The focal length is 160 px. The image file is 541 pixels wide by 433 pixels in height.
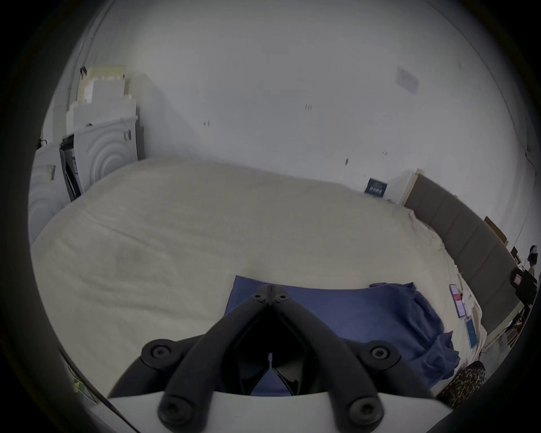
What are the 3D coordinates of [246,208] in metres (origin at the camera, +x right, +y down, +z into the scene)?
(-0.087, -0.031, 0.559)

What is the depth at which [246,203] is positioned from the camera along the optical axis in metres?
0.583

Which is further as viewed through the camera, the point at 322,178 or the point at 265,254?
the point at 322,178

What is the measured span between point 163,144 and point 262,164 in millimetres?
828

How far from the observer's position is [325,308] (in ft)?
0.961

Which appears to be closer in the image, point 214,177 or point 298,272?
point 298,272

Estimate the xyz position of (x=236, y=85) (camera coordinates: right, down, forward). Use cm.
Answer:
(-21.5, -82.4, 76.6)

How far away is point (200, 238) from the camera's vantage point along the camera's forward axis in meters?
0.398

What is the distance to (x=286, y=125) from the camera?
890mm

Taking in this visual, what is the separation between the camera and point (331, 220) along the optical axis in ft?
1.957

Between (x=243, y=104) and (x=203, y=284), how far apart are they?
3.299 feet

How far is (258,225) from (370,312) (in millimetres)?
397

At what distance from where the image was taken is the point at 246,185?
72.6 centimetres

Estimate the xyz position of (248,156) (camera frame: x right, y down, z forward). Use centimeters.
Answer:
(-15.4, -40.5, 101.9)

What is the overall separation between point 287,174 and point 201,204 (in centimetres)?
68.4

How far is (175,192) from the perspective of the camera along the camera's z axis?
0.565m

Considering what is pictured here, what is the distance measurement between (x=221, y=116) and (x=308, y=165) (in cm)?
67.1

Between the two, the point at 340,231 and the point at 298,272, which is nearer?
the point at 298,272

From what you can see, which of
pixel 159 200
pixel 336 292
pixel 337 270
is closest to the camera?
pixel 336 292

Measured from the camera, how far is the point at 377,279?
0.374 metres

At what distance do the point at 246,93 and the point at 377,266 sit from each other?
111.1cm

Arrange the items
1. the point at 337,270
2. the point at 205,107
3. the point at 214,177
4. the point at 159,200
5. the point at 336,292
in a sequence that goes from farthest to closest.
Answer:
the point at 205,107 > the point at 214,177 > the point at 159,200 > the point at 337,270 > the point at 336,292

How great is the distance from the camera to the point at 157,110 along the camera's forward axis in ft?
2.749
